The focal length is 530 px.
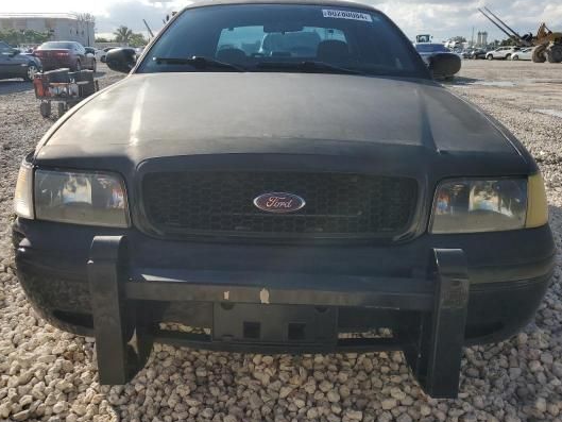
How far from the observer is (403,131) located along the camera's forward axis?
6.41 feet

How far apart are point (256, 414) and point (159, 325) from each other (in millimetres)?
502

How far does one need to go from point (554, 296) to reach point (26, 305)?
289cm

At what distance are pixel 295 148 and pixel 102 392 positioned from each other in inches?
49.7

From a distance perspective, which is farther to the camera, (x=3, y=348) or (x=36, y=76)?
(x=36, y=76)

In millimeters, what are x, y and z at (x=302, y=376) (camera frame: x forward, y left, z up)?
(2219, -88, -690)

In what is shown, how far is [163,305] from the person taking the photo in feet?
5.98

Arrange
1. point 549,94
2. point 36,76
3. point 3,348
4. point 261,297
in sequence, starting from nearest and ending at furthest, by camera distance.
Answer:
point 261,297 → point 3,348 → point 36,76 → point 549,94

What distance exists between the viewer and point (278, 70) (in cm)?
279

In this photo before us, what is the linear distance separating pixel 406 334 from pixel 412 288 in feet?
0.87

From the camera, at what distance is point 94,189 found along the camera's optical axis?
1.83 m

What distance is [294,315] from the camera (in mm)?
1730

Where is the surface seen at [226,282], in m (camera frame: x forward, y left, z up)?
(1.64, 0.17, -0.22)

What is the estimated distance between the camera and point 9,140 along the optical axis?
24.2 ft

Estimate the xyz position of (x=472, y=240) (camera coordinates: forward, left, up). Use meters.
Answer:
(1.81, -0.65, -0.10)

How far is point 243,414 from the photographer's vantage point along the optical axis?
2042 mm

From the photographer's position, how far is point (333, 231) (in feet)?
5.97

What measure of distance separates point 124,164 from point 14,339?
4.20ft

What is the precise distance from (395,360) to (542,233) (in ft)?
2.78

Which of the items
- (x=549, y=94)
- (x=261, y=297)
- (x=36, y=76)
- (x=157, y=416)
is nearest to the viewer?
(x=261, y=297)

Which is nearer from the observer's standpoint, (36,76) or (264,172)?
(264,172)

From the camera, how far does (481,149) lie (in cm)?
191
